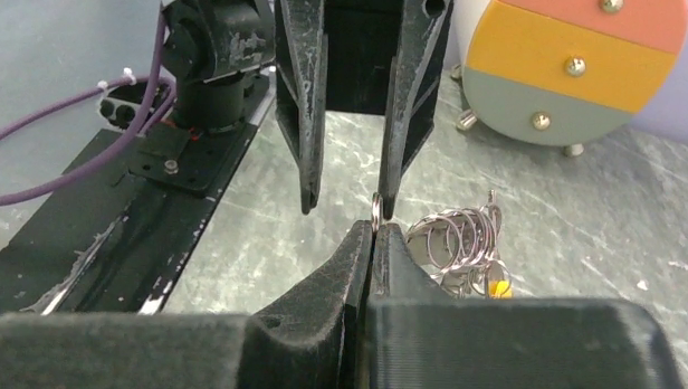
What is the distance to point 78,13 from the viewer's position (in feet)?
1.965

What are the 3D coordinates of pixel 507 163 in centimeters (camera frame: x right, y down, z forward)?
(20.2, -3.8, 58.0)

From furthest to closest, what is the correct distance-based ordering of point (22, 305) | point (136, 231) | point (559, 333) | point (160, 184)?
point (160, 184) → point (136, 231) → point (22, 305) → point (559, 333)

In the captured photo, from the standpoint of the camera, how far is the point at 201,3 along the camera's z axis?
38.3cm

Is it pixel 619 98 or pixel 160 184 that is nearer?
pixel 160 184

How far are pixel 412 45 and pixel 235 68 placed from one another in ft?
0.907

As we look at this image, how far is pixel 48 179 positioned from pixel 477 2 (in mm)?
442

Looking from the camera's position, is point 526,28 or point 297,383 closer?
point 297,383

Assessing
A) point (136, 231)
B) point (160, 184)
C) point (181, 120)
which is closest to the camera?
point (136, 231)

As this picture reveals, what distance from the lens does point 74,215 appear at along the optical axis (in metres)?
0.404

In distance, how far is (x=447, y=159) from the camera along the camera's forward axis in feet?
1.834

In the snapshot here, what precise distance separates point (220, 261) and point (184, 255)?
2.8 centimetres

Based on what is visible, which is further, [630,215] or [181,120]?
[630,215]

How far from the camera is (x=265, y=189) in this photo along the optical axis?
18.55 inches

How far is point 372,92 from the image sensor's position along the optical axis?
0.225 m

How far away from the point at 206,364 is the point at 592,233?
22.47 inches

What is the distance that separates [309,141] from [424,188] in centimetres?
36.0

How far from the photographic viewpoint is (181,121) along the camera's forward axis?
0.482 metres

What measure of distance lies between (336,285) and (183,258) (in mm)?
332

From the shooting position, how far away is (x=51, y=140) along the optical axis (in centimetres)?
45.4

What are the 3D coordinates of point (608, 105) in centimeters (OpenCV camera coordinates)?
(31.0, -10.4, 53.3)

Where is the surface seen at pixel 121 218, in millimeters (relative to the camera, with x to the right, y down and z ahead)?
(-178, 19, 411)

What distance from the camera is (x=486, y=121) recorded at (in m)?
0.573
